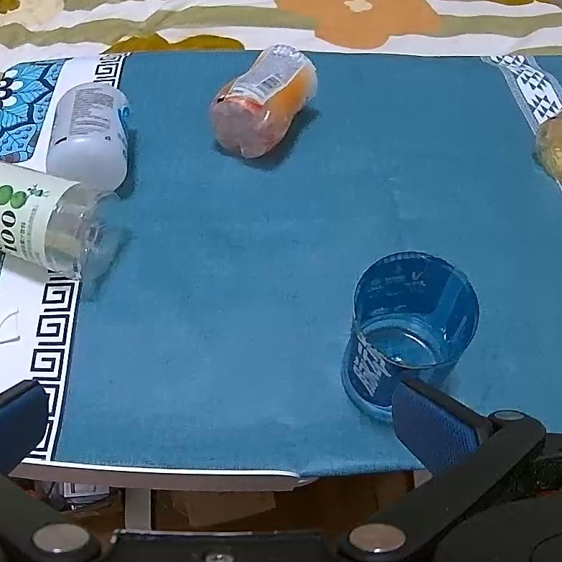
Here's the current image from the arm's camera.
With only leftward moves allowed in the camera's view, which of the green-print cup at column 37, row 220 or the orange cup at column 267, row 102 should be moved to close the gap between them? The orange cup.
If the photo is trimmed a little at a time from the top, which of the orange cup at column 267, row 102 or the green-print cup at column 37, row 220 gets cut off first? The orange cup.
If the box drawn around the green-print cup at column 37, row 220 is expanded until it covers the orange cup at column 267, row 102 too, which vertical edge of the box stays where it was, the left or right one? Left.
